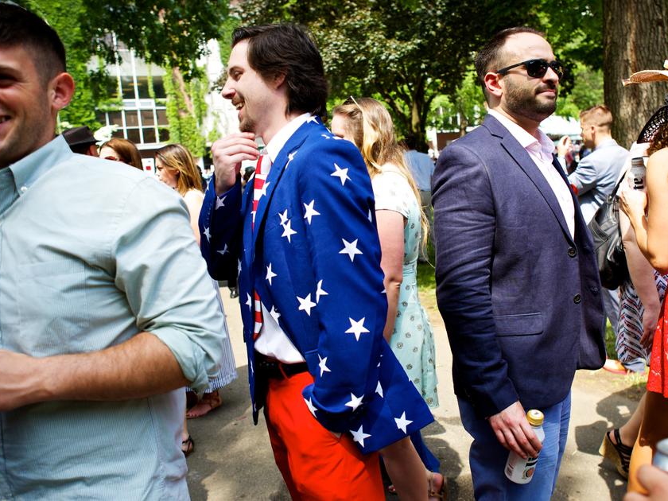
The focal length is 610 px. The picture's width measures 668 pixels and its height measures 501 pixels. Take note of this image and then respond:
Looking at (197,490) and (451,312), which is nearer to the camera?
(451,312)

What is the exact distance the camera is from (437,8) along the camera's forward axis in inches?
613

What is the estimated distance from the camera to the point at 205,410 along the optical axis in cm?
489

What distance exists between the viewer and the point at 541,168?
2.34 metres

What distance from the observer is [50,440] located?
1487 mm

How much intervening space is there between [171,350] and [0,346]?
0.40 m

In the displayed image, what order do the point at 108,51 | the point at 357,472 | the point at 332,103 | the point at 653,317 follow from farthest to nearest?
the point at 332,103
the point at 108,51
the point at 653,317
the point at 357,472

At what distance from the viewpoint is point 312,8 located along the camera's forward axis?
17.5 m

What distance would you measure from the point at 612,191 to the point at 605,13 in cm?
211

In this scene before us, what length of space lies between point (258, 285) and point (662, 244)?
1623 mm

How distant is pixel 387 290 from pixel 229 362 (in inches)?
87.1

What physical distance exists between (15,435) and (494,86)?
1984 millimetres

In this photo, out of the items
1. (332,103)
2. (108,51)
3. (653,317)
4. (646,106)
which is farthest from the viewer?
(332,103)

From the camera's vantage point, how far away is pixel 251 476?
12.7 ft

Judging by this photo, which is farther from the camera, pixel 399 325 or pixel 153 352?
pixel 399 325

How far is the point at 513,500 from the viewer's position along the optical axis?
227 cm

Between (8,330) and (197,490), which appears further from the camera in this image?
(197,490)

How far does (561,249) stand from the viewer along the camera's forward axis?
2164 mm

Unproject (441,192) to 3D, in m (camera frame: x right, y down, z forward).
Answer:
(0.40, -0.22, 2.23)

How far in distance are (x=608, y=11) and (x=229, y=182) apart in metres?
5.19

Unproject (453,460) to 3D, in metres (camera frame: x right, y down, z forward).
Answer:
(0.76, 1.32, 3.79)

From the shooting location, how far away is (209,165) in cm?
4245

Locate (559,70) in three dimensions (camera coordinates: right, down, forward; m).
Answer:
(0.91, -0.73, 2.39)
